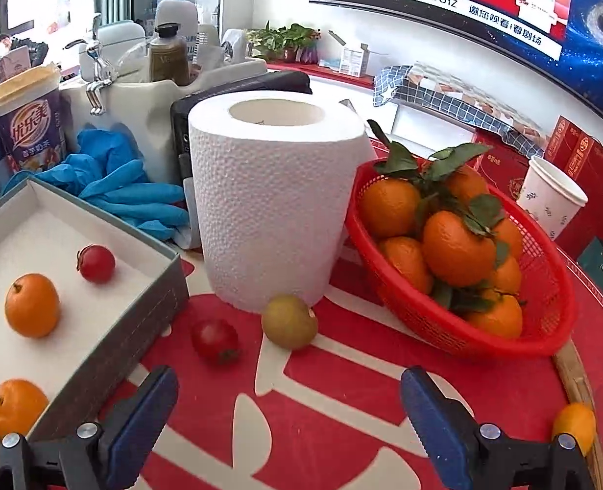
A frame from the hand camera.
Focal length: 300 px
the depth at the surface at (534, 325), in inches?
5.9 inches or so.

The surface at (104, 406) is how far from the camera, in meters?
Its depth is about 0.106 meters.

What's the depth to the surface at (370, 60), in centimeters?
Its depth is about 145.8 centimeters.

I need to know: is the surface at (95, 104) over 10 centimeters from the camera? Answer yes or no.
Yes

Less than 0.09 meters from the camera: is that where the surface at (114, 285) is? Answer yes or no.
No

